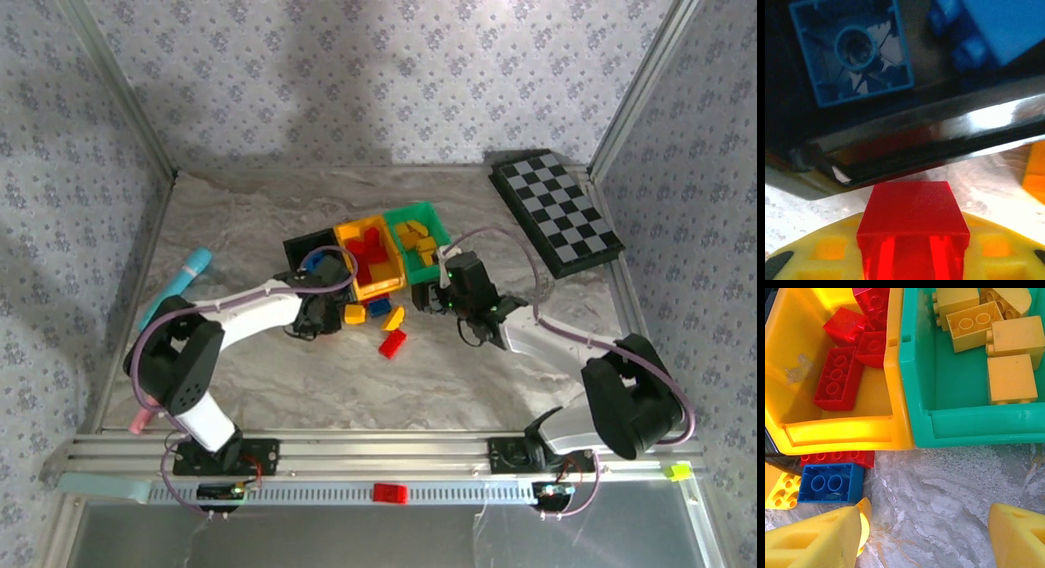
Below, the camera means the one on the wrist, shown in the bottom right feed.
How far does the yellow bin seen at (840, 432) sit to either side of the jaws?
[1] 6.5 cm to the left
[2] 6.5 cm to the right
[1] 6.5 cm to the left
Tool tip moves 20 cm along its heading. Still short of the yellow bin seen at (840, 432) afterwards?
[1] Yes
[2] No
[2] No
